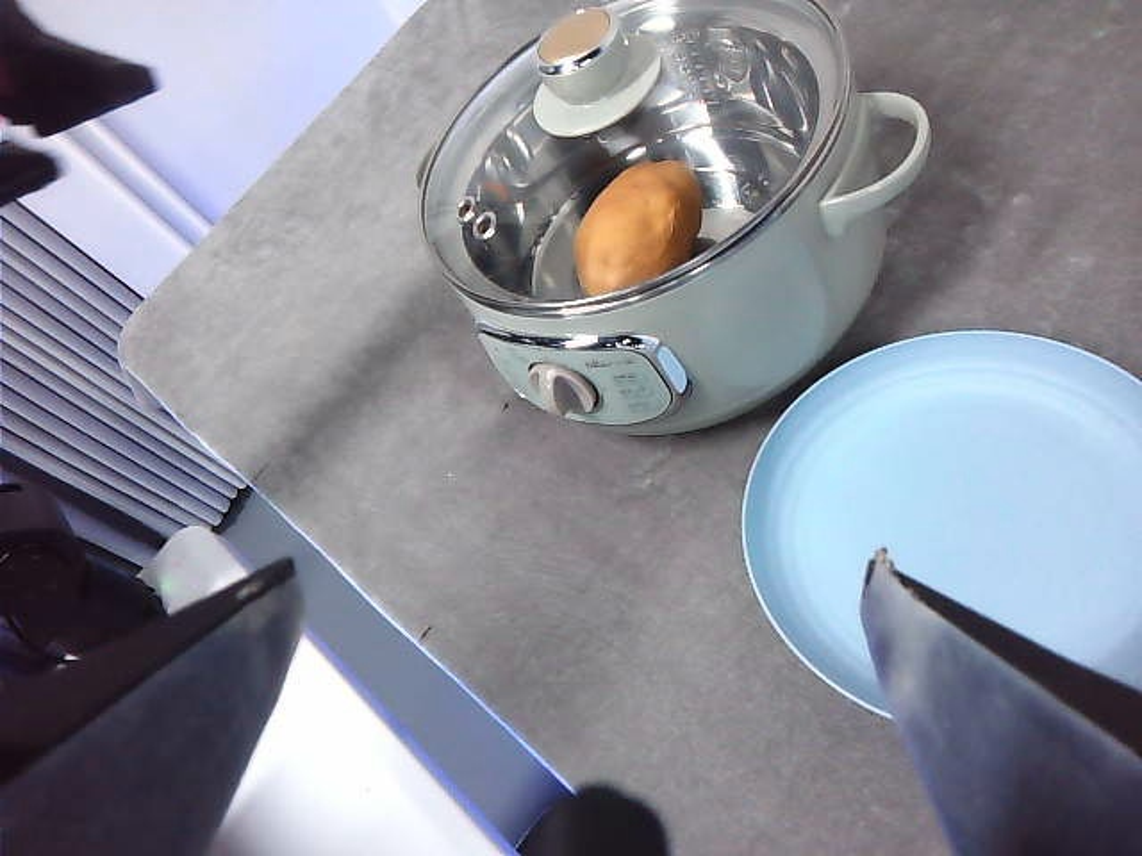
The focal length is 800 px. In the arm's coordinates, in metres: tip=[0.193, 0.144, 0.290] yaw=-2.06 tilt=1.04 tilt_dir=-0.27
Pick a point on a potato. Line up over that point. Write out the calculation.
Potato: pixel (637, 225)
Spot straight below the gripper: (807, 853)
Offset right in the picture ≈ -0.030 m
Offset up in the picture ≈ 0.292 m
Picture right, in the arm's axes = (cos(yaw), sin(yaw)) = (cos(-2.06), sin(-2.06)) = (-0.470, -0.883)
Picture up, in the arm's axes = (-sin(yaw), cos(yaw)) = (0.883, -0.470)
Move = offset right * picture right + offset up * picture up = -0.030 * (-0.470, -0.883) + 0.292 * (0.883, -0.470) = (0.272, -0.111) m
Goal = tip + move = (0.193, 0.144) + (0.272, -0.111) = (0.465, 0.033) m
Distance to move = sqrt(0.272^2 + (-0.111)^2) = 0.294 m
Lined up already (within 0.02 m)? 0.294 >= 0.02, so no
